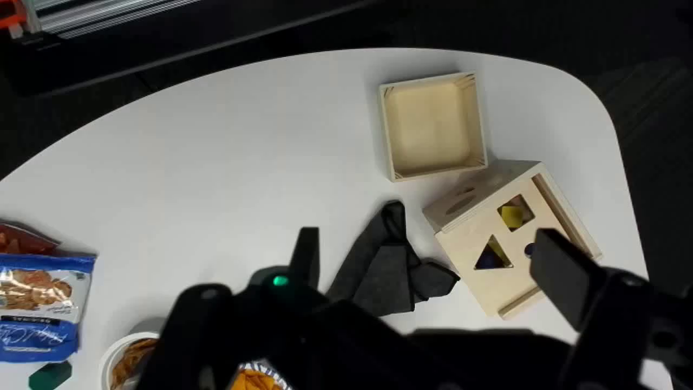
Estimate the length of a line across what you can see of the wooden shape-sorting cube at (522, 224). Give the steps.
Real size ~ 15.8 cm
Opposite edges: (456, 268), (564, 197)
Apparent size = sqrt((564 - 456)**2 + (268 - 197)**2) = 129 px
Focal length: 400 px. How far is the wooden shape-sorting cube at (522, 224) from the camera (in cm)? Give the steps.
Distance = focal length * real size / apparent size = 400 * 15.8 / 129 = 49.0 cm
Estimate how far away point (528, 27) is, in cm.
125.1
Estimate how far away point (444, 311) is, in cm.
62.6
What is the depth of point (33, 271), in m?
0.57
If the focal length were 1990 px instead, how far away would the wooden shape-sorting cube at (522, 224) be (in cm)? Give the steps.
Distance = focal length * real size / apparent size = 1990 * 15.8 / 129 = 243.7 cm
